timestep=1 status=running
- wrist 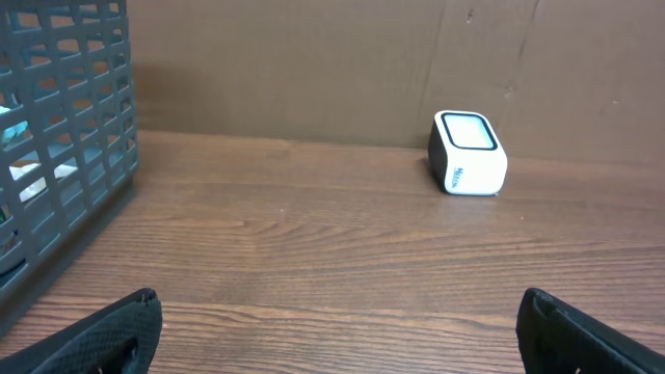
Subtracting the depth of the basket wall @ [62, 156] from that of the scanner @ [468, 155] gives 19.3 cm.
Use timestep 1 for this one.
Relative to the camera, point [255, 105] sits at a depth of 59.9 cm.
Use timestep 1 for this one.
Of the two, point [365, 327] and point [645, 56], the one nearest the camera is point [365, 327].
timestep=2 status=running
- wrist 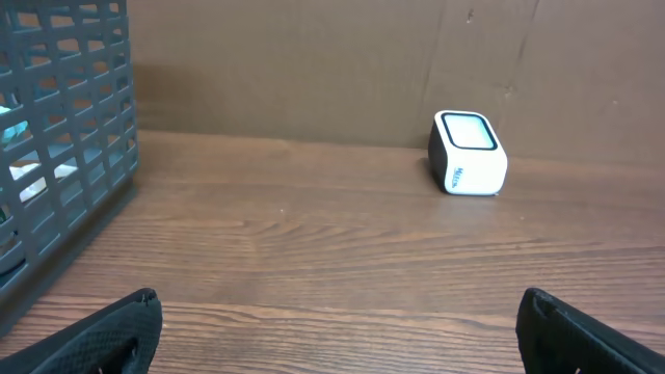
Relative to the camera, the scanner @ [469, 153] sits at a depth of 46.9 cm.
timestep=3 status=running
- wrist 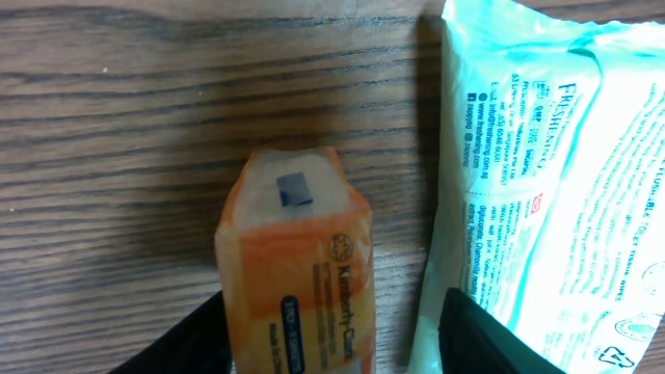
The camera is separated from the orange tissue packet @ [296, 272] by 5.8 cm.
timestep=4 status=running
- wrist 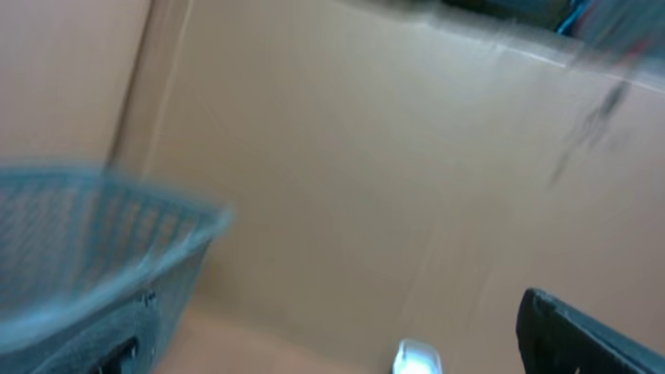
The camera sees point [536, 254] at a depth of 70.6 cm.
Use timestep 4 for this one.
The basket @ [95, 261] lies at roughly 62.2 cm from the camera.
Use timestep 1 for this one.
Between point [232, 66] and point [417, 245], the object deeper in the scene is point [232, 66].
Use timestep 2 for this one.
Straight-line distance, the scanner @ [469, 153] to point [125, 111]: 43.0 cm.
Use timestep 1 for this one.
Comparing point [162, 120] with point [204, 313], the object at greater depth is point [162, 120].
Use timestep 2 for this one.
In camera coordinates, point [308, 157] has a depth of 56.1 cm.
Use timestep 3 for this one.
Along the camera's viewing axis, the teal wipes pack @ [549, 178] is 8.4 cm out.
